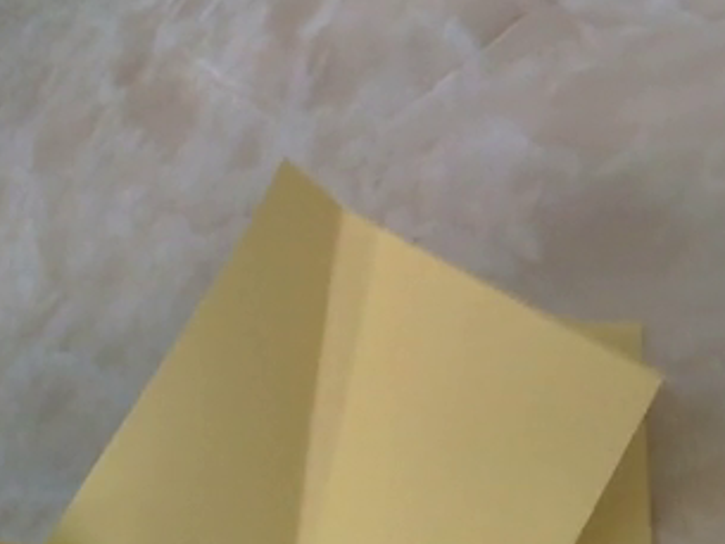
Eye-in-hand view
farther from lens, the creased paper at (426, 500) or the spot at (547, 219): spot at (547, 219)
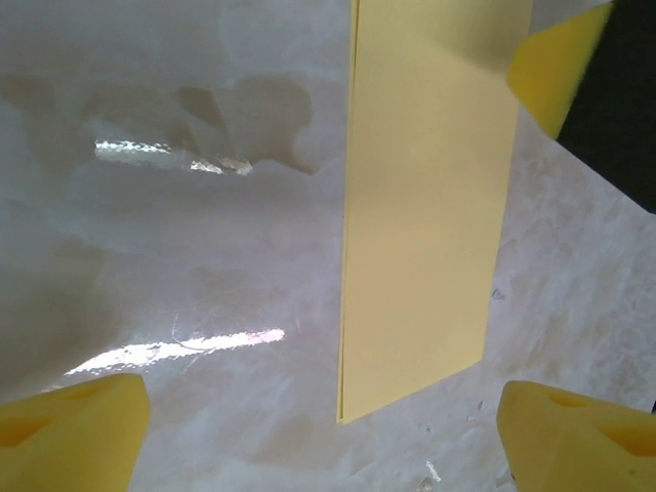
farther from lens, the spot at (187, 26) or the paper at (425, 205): paper at (425, 205)
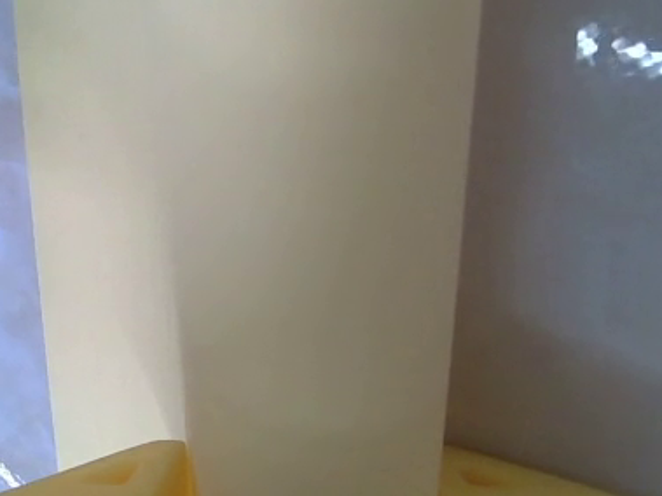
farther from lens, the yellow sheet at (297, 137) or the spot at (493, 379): spot at (493, 379)
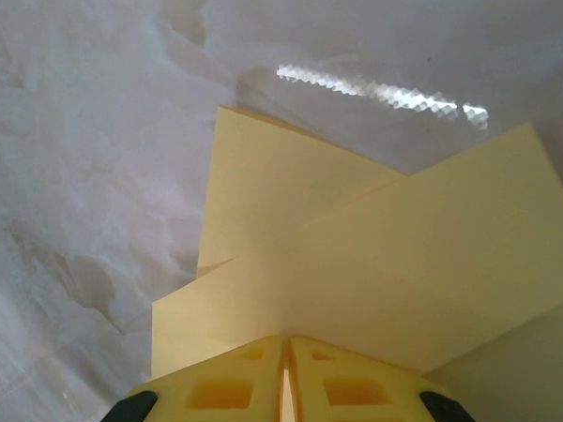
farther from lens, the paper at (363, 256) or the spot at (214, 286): spot at (214, 286)
